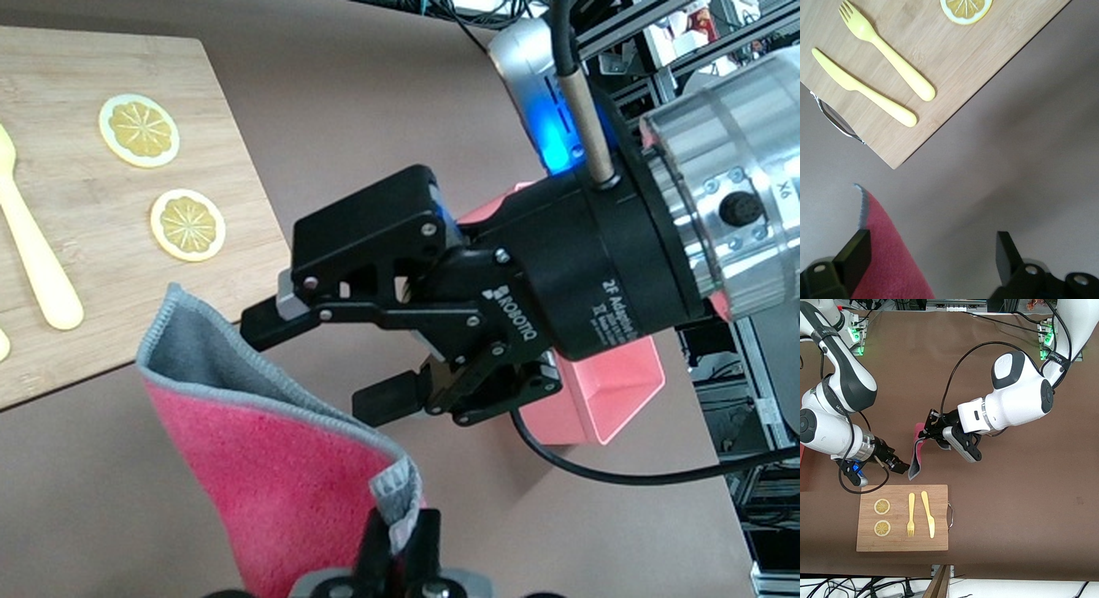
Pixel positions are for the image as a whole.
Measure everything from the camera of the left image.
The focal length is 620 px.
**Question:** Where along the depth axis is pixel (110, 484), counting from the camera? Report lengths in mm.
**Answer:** 418

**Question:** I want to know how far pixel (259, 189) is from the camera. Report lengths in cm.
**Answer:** 56.5

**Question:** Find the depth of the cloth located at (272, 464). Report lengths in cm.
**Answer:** 16.9

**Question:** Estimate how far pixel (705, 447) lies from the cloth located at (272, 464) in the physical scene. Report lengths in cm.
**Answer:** 123.9

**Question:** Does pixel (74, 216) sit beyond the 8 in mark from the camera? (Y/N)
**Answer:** Y

